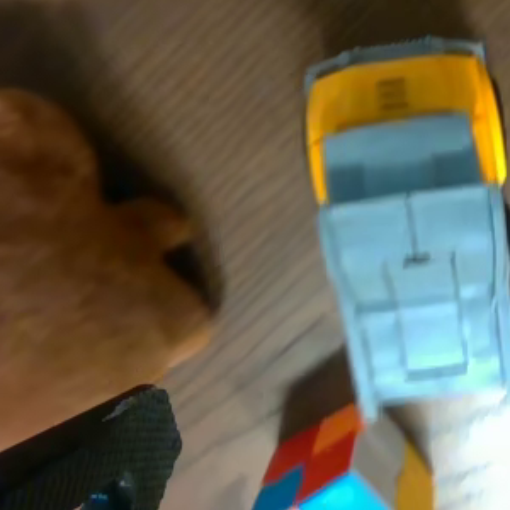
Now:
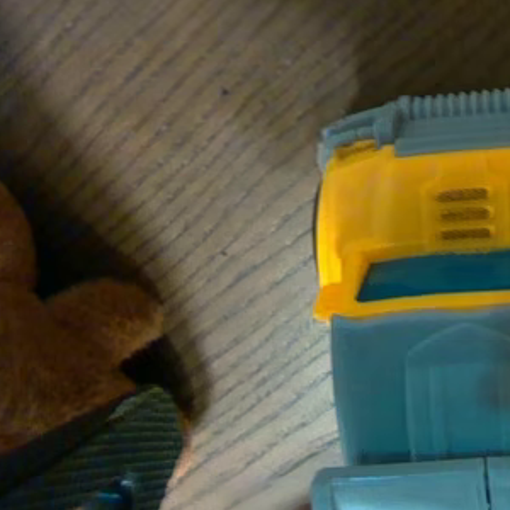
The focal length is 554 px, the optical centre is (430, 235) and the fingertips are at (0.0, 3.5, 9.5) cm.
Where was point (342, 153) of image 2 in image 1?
[320, 76]
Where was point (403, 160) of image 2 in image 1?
[358, 70]
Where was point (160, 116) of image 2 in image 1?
[191, 79]
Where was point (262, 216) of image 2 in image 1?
[264, 146]
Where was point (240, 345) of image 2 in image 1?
[247, 248]
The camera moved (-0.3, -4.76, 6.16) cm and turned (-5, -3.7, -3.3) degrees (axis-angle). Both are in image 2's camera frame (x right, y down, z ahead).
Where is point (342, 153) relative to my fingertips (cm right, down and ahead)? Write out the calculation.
In image 1: (320, 76)
Lens distortion: small
With the camera's turn undone = (320, 76) rotated by (5, 3.7, 3.3) degrees = (365, 19)
Disparity in y = 19 - 153 = -134 px
Pixels from centre = 19 - 235 = -216 px
Depth = (focal length * move down - pixels from centre * move ahead) / disparity = (554 * (-4.76) - (-216) * 6.16) / (-134) = (-2637.04 - (-1330.56)) / (-134) = -1306.48 / (-134) = 9.7 cm
Right of the camera = (x - centre x) * depth / focal length = (342 - 430) * 9.7 / 554 = -1.5 cm
Down from the camera = (y - centre y) * depth / focal length = (153 - 235) * 9.7 / 554 = -1.4 cm
Offset = (right, down, depth) - fingertips = (-1.5, -1.4, 9.7) - (0.0, 3.5, 9.5) = (-1.5, -4.9, 0.2) cm
Between the fingers? no
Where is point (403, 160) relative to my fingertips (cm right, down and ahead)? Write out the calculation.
In image 1: (358, 70)
Lens distortion: small
With the camera's turn undone = (358, 70) rotated by (5, 3.7, 3.3) degrees = (404, 14)
Disparity in y = 14 - 160 = -146 px
Pixels from centre = 14 - 235 = -221 px
Depth = (focal length * move down - pixels from centre * move ahead) / disparity = (554 * (-4.76) - (-221) * 6.16) / (-146) = (-2637.04 - (-1361.36)) / (-146) = -1275.68 / (-146) = 8.7 cm
Right of the camera = (x - centre x) * depth / focal length = (403 - 430) * 8.7 / 554 = -0.4 cm
Down from the camera = (y - centre y) * depth / focal length = (160 - 235) * 8.7 / 554 = -1.2 cm
Offset = (right, down, depth) - fingertips = (-0.4, -1.2, 8.7) - (0.0, 3.5, 9.5) = (-0.4, -4.7, -0.8) cm
Between the fingers? no
